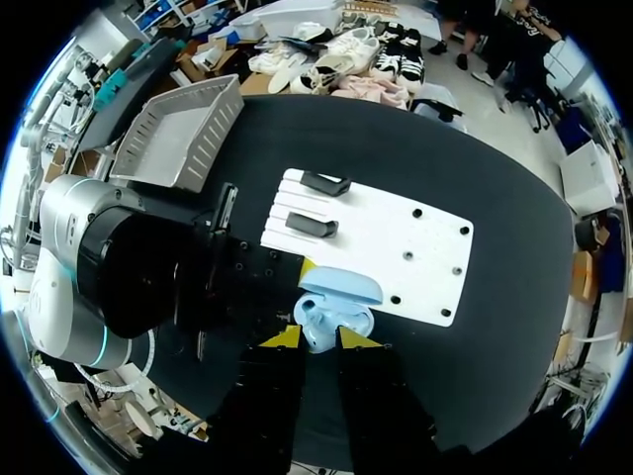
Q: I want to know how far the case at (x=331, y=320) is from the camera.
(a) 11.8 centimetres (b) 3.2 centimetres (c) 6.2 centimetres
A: (a) 11.8 centimetres
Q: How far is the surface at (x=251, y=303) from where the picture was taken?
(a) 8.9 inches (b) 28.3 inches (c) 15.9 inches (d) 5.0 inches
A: (d) 5.0 inches
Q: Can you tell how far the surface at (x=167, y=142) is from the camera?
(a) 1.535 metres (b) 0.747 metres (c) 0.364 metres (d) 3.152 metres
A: (c) 0.364 metres
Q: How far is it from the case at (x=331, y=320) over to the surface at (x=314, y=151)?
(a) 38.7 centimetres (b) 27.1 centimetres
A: (b) 27.1 centimetres
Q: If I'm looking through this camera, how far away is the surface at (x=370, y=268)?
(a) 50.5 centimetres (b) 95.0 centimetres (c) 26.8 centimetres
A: (c) 26.8 centimetres
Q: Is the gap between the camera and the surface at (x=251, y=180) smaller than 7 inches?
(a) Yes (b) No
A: (b) No
